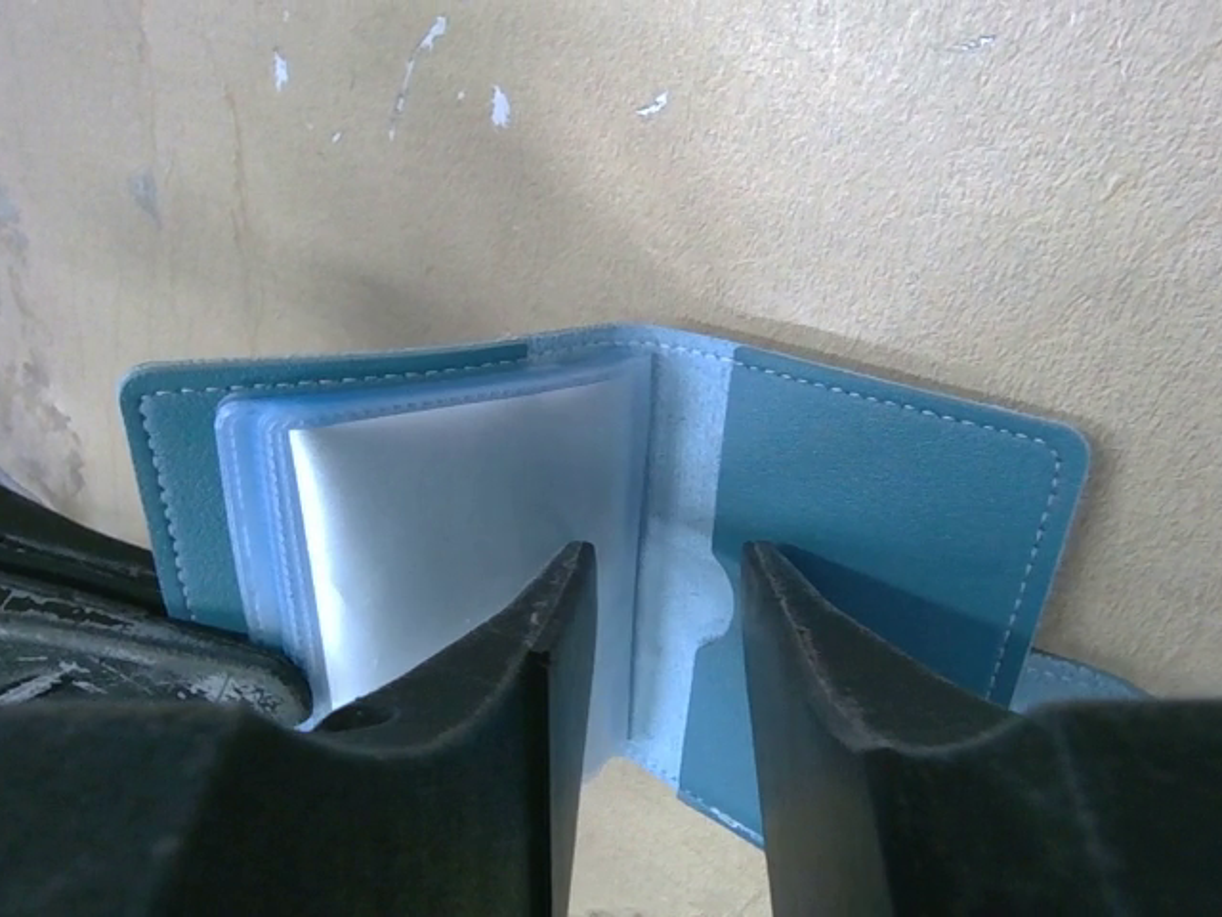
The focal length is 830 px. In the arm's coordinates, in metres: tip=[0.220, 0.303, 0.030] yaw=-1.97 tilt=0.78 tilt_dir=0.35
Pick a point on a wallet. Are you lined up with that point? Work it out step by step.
Wallet: pixel (371, 486)
Where the gripper would land if lowered vertically: (703, 533)
Gap right in the picture: about -0.023 m
Gap up in the picture: about 0.022 m
Picture right, in the arm's axes = (cos(yaw), sin(yaw)) = (cos(-1.97), sin(-1.97)) = (-0.389, -0.921)
Picture up, in the arm's axes = (-sin(yaw), cos(yaw)) = (0.921, -0.389)
Move = gap right * picture right + gap up * picture up = -0.023 * (-0.389, -0.921) + 0.022 * (0.921, -0.389) = (0.029, 0.013) m
Target = tip + move = (0.220, 0.303) + (0.029, 0.013) = (0.249, 0.316) m
Distance to move = sqrt(0.029^2 + 0.013^2) = 0.032 m
Lined up (within 0.02 m)? 0.032 >= 0.02, so no
